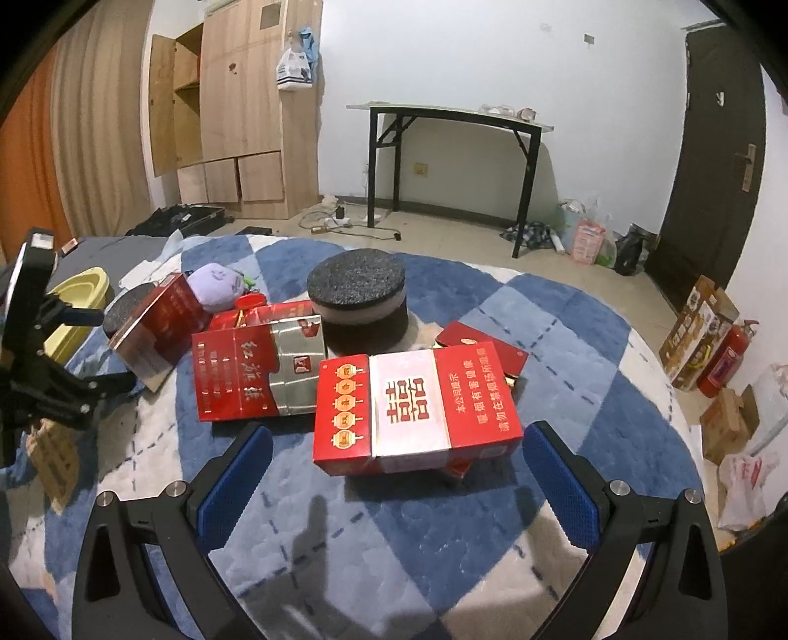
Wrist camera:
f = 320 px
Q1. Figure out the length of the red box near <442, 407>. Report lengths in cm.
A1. 10.0 cm.

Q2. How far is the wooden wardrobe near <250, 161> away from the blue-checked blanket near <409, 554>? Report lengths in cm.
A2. 223.0 cm.

